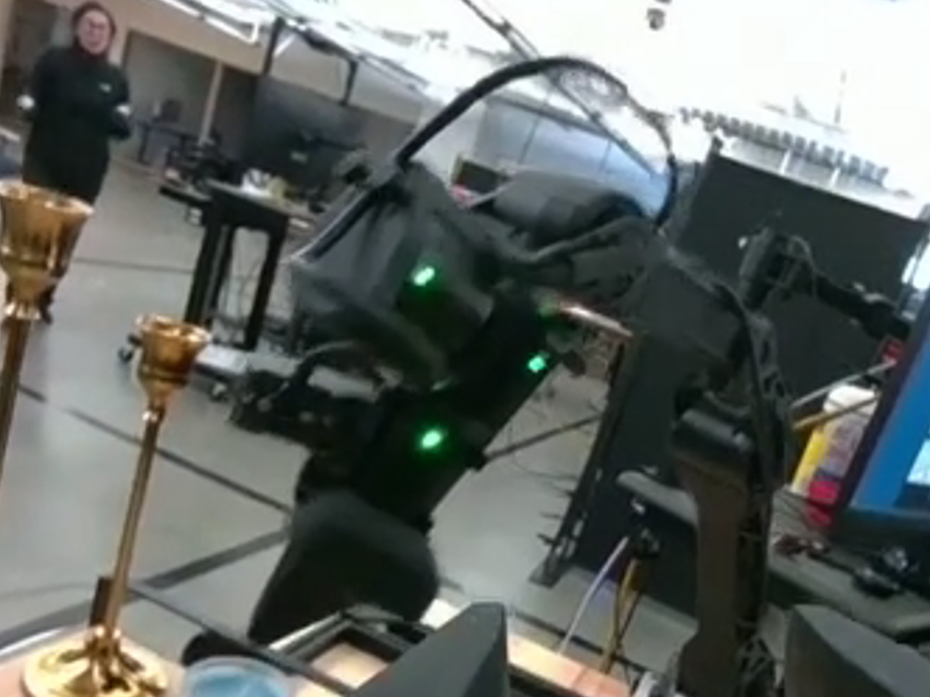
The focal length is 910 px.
the blue candle lateral position vs fingertips (inches; use signs: + is right) = -6.9
